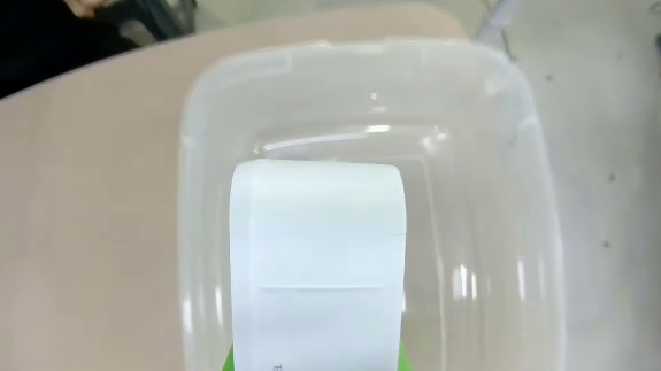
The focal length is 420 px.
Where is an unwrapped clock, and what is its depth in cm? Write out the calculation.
Pixel: (316, 269)
Opposite edges: (232, 327), (400, 327)
Size in pixels = 400 - 232 = 168 px
Actual size ≈ 4.2 cm
Distance = focal length * actual size / size in pixels = 420 * 4.2 / 168 = 10.5 cm
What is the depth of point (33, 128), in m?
0.348
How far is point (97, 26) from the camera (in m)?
0.563
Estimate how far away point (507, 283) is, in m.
0.292
